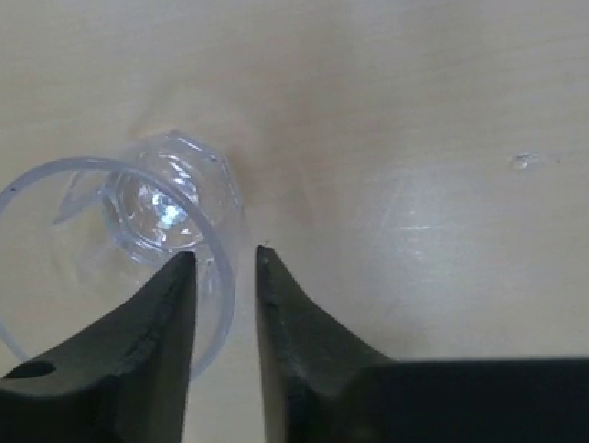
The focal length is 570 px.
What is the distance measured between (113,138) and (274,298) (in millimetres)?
112

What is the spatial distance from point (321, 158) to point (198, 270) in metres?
0.06

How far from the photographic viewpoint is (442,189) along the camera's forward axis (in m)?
0.19

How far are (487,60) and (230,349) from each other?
0.14 metres

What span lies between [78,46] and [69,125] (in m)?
0.03

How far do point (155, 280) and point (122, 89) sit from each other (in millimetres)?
93

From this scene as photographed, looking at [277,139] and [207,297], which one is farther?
[207,297]

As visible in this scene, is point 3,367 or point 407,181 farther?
point 3,367

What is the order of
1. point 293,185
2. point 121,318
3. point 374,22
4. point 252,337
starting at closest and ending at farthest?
1. point 121,318
2. point 374,22
3. point 293,185
4. point 252,337

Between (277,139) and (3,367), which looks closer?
(277,139)

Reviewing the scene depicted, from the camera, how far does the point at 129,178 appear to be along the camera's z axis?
19.5 cm

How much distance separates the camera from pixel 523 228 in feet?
0.64

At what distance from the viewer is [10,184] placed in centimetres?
19.7

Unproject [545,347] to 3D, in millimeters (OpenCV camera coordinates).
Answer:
(88, 44, 211)

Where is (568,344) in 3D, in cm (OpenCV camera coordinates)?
(9.6, 4.3, 21.0)

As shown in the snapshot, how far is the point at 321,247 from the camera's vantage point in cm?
20.2

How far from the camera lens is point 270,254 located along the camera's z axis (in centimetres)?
13.8

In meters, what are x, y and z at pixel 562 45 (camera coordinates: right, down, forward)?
(0.080, -0.053, 0.174)

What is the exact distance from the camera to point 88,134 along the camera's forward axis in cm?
19.0

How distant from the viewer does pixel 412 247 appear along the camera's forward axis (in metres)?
0.20

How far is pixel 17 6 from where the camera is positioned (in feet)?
0.58

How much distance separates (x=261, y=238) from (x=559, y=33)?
0.374 feet

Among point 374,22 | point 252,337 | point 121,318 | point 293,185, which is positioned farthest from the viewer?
point 252,337
